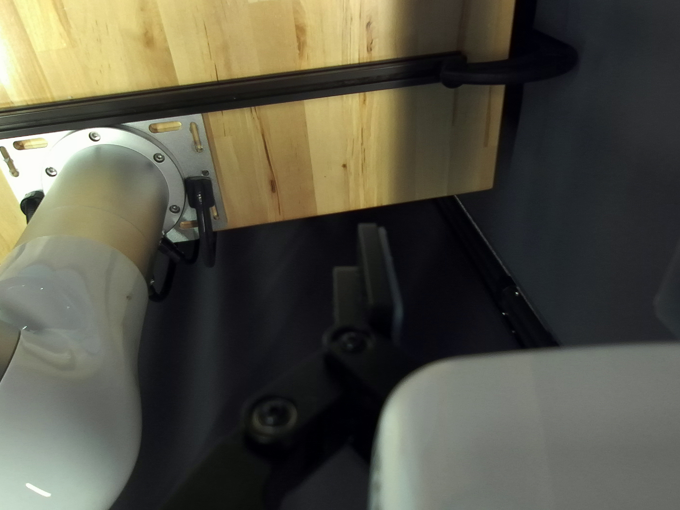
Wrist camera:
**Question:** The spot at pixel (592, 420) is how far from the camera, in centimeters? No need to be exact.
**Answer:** 7

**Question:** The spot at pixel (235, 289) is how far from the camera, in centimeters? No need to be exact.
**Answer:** 72

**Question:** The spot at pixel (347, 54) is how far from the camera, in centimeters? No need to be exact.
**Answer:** 44

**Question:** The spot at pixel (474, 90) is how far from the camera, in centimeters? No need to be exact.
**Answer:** 47

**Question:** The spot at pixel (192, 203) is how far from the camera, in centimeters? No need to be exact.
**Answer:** 48

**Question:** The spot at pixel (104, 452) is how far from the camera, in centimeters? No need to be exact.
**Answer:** 25

